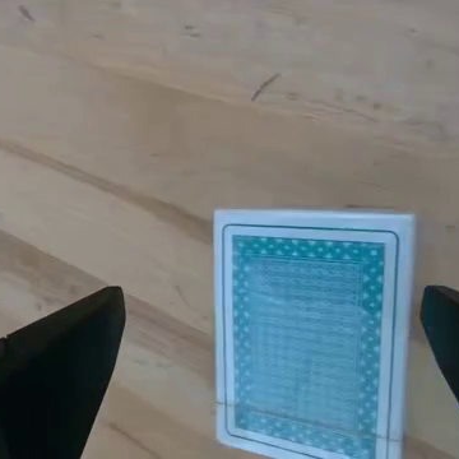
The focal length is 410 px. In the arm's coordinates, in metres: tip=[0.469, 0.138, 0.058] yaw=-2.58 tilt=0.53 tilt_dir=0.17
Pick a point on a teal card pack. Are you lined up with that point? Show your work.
Teal card pack: at (314, 267)
Spot straight below the gripper: (306, 276)
Offset right in the image ≈ 0.003 m
Offset up in the image ≈ 0.003 m
Image right, in the arm's axes = (cos(yaw), sin(yaw)) = (cos(-2.58), sin(-2.58)) = (-0.846, -0.533)
Image up, in the arm's axes = (-sin(yaw), cos(yaw)) = (0.533, -0.846)
Move = offset right × image right + offset up × image up = 0.003 × (-0.846, -0.533) + 0.003 × (0.533, -0.846) = (-0.001, -0.004) m
Target = tip + move = (0.469, 0.138) + (-0.001, -0.004) = (0.468, 0.134) m
Distance to move = √((-0.001)² + (-0.004)²) = 0.004 m
Lined up (within 0.02 m)? 0.004 < 0.02, so yes
